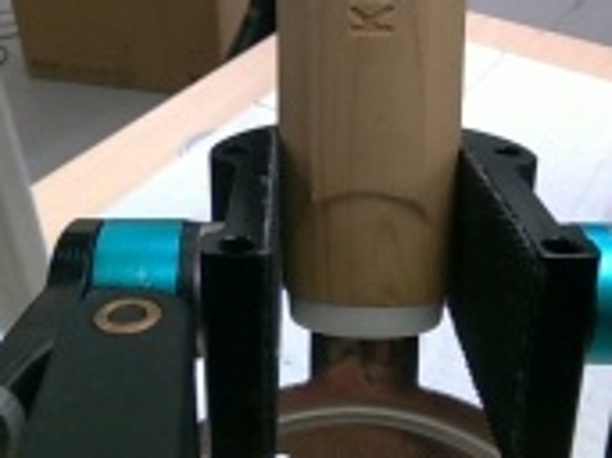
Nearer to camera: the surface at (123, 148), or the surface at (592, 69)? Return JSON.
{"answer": "surface at (123, 148)"}
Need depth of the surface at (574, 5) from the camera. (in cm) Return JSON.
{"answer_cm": 236.3}
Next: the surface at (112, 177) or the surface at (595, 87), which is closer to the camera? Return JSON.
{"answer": "surface at (112, 177)"}
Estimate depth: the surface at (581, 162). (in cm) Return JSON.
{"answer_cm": 56.1}
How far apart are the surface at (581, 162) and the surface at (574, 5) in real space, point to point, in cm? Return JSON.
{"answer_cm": 201.6}
